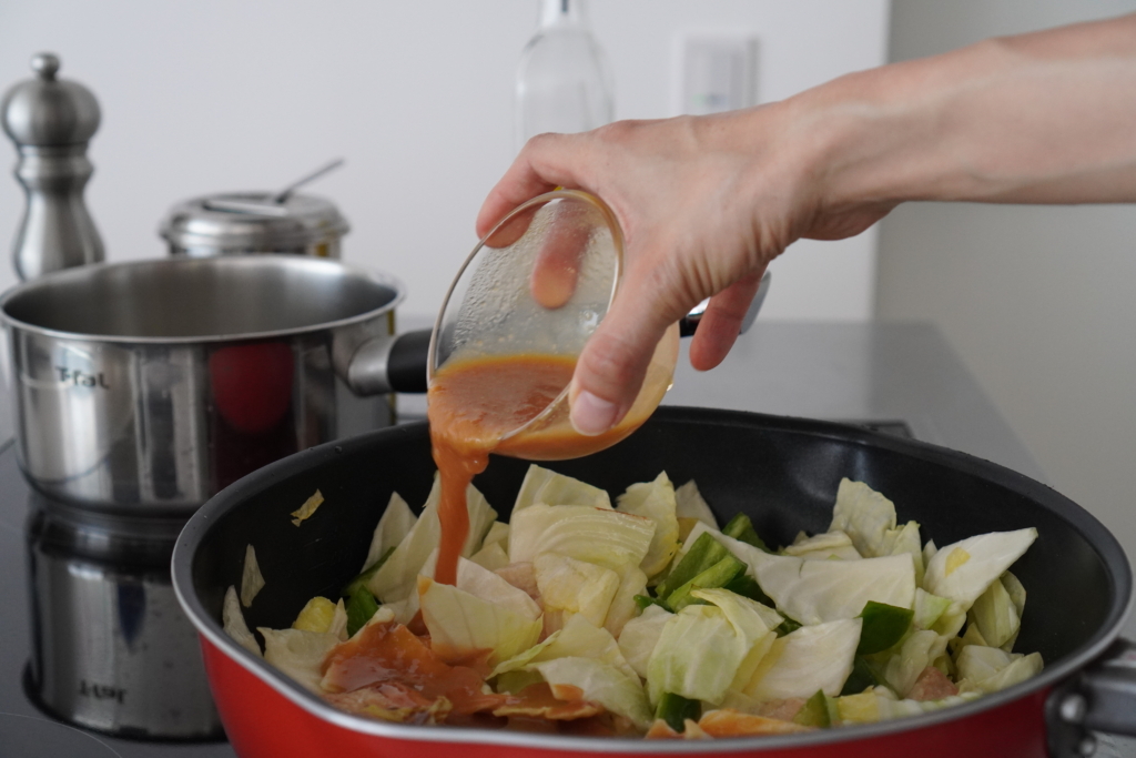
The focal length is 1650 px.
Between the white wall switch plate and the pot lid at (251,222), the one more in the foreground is the pot lid.
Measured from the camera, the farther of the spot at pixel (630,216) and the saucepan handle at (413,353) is the saucepan handle at (413,353).
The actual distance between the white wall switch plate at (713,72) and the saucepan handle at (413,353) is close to 57 cm.
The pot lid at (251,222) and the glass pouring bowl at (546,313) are 33 cm apart.
